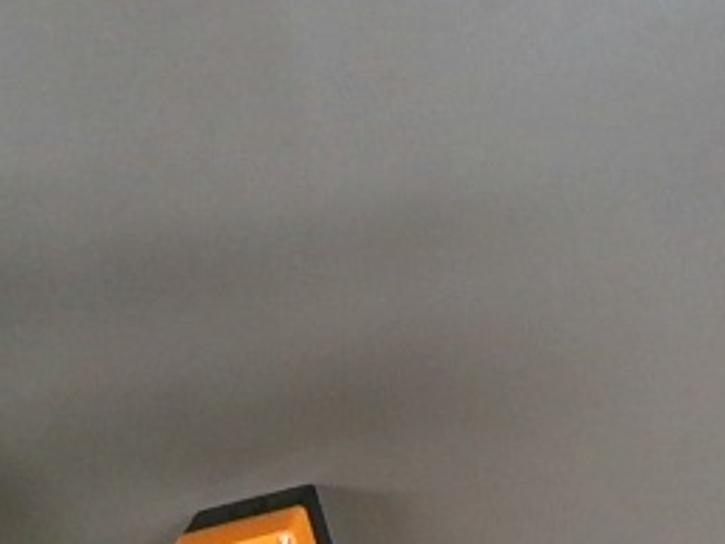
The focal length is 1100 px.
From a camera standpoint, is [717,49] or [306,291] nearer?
[717,49]

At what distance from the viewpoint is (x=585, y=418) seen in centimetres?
60.9

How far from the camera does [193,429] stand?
25.27 inches

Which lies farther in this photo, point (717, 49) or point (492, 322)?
point (492, 322)

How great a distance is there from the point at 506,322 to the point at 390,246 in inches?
3.01

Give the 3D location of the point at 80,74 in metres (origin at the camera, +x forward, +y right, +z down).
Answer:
(0.609, -0.150, -0.107)

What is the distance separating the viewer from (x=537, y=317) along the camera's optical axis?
60.1cm

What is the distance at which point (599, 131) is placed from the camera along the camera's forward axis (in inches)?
22.62

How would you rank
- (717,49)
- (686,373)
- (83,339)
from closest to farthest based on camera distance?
(717,49)
(686,373)
(83,339)

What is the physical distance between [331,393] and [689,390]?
20.0 cm

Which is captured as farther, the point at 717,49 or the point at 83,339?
the point at 83,339

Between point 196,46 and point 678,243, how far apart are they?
281 mm

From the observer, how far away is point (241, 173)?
0.61m

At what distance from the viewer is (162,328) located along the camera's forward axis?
24.88 inches

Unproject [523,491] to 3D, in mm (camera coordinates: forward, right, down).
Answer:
(623, 92, 124)

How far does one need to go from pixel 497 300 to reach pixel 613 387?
8.2 cm

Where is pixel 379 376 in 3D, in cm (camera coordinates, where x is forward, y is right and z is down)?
(62.0, 1.1, 5.7)

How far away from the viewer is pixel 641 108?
569mm

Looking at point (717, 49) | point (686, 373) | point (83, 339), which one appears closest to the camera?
point (717, 49)

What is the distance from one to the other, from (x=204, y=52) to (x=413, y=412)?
0.750ft

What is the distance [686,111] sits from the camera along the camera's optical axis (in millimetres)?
565

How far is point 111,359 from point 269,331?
0.09m

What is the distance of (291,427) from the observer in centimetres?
63.3
